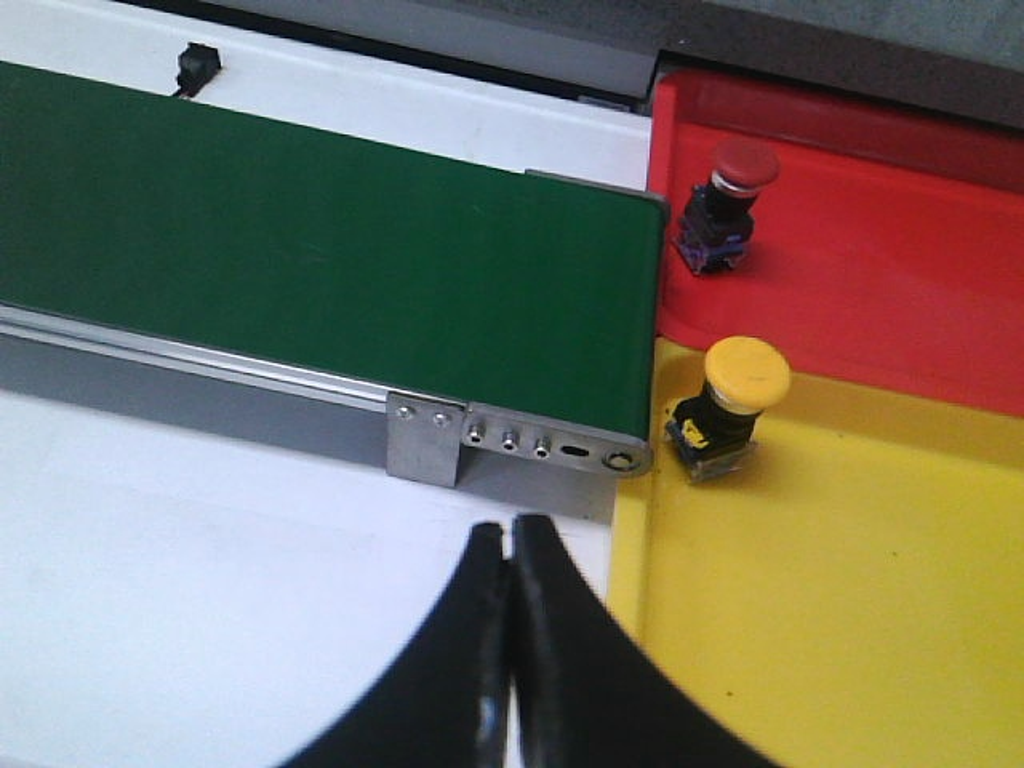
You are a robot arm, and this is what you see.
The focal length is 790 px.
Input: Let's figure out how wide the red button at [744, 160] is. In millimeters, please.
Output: 35 mm
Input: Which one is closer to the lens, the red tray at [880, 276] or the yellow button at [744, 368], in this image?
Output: the yellow button
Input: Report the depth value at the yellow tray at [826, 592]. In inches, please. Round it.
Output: 14 in
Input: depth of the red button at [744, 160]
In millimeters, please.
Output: 430 mm
